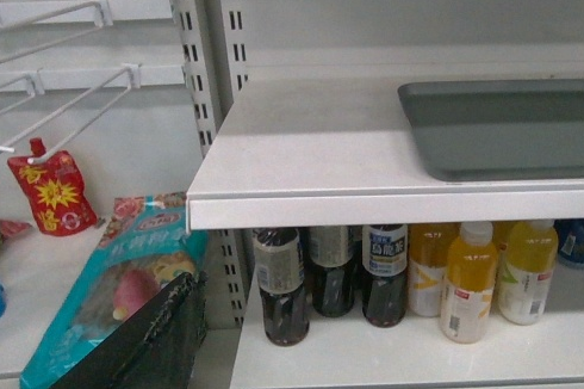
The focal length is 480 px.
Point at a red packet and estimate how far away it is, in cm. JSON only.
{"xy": [51, 185], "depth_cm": 78.0}
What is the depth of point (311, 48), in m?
0.746
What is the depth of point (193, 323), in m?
0.095
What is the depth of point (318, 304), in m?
0.715
